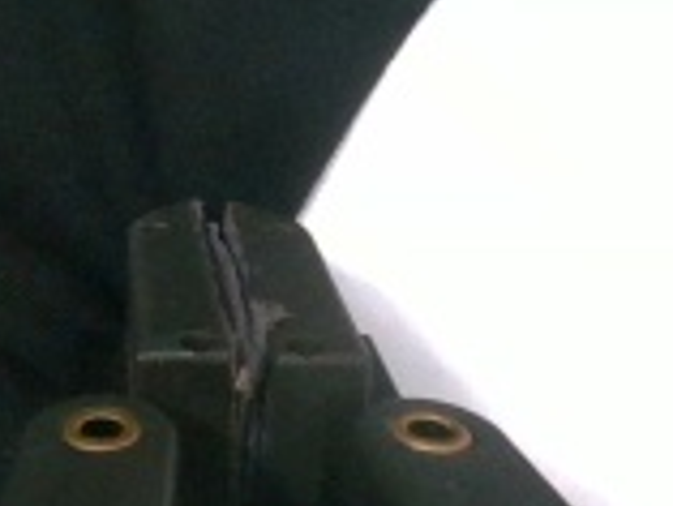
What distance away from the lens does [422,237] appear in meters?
0.123

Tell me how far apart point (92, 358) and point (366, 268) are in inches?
1.46

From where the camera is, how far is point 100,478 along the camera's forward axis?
2.61 inches

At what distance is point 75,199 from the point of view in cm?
12.2

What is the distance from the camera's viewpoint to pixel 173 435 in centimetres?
7.2

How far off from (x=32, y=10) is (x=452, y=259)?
0.066 m

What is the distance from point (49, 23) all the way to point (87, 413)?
0.233 ft

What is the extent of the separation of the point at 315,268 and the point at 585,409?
41mm

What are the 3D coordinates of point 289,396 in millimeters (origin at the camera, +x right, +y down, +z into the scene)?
(-4, 12, 80)

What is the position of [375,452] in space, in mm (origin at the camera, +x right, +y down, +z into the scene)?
(3, 15, 73)

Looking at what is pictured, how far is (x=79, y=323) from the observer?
12.1 cm

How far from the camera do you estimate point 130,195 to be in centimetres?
12.3

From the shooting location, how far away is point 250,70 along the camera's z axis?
0.415ft

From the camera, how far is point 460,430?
0.253 ft

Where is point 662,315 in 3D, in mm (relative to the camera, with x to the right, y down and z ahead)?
(38, 7, 124)

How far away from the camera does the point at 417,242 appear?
0.402 ft

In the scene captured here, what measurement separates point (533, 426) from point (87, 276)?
0.189 feet
